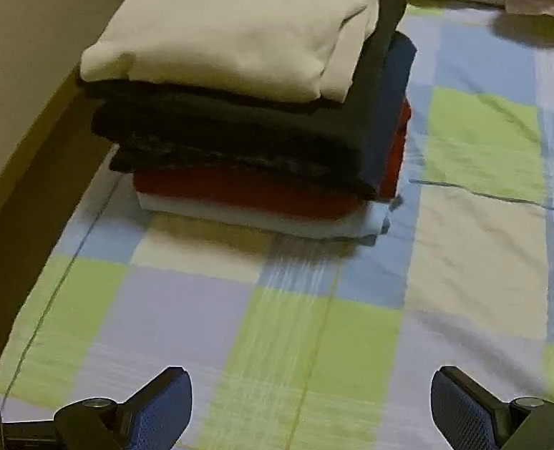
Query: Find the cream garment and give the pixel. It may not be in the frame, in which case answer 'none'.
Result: column 230, row 28
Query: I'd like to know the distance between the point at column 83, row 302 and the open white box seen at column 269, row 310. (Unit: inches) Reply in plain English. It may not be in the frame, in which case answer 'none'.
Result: none
